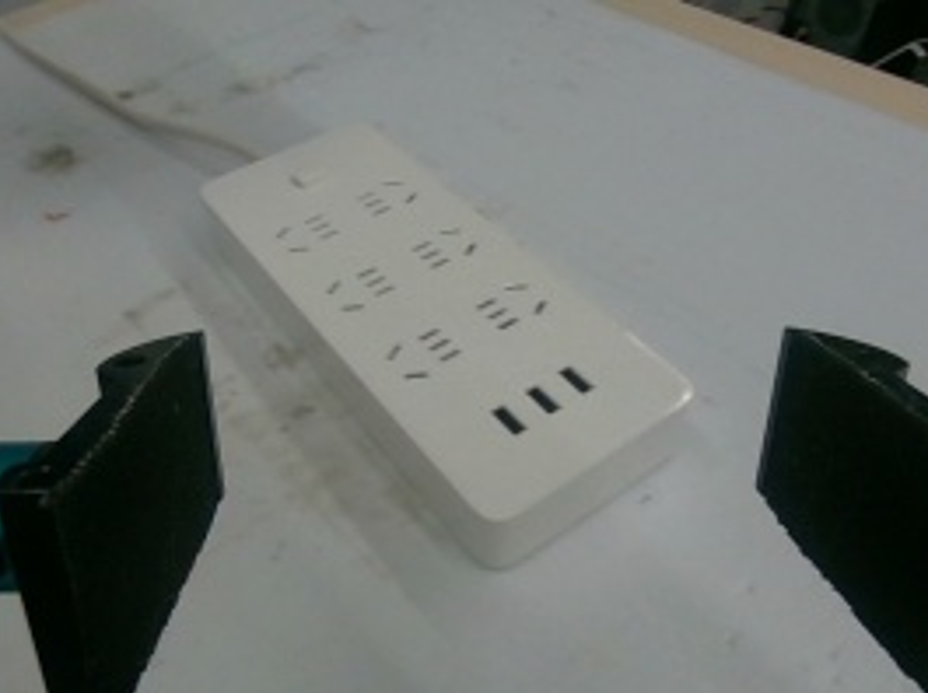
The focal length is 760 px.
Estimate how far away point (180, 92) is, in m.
0.446
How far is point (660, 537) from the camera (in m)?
0.242
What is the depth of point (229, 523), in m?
0.257
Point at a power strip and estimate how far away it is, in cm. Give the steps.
Pixel: (442, 323)
Edge pixels: (340, 402), (523, 249)
Apparent size = √((523 − 340)² + (402 − 249)²) = 239 px
True size ≈ 9.0 cm
Depth = focal length × true size ÷ apparent size = 760 × 9.0 ÷ 239 = 28.6 cm
